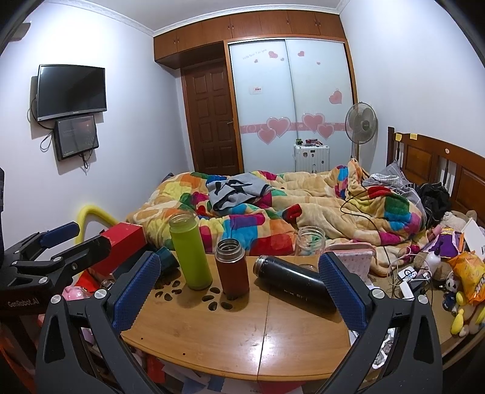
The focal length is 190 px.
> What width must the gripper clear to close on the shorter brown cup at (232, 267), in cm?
~5.7cm.
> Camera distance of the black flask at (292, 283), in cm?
~33.5cm.
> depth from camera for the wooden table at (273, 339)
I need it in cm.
~26.4cm.
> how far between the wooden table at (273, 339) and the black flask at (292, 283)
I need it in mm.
~119mm.
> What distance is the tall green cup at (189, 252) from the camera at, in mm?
~363mm.
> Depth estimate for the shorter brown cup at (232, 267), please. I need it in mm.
~339mm.
